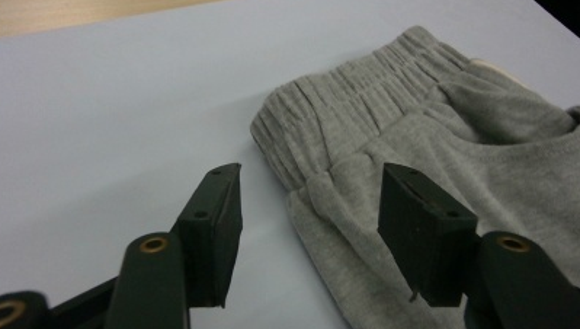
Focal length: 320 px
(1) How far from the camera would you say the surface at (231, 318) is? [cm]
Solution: About 14.2 cm
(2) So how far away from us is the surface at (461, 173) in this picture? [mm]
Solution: About 188 mm
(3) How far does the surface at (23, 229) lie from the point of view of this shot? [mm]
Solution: About 138 mm
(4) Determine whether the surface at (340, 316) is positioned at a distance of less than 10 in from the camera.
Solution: Yes
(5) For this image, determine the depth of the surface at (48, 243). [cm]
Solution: About 13.8 cm
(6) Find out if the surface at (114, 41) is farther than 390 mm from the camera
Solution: No
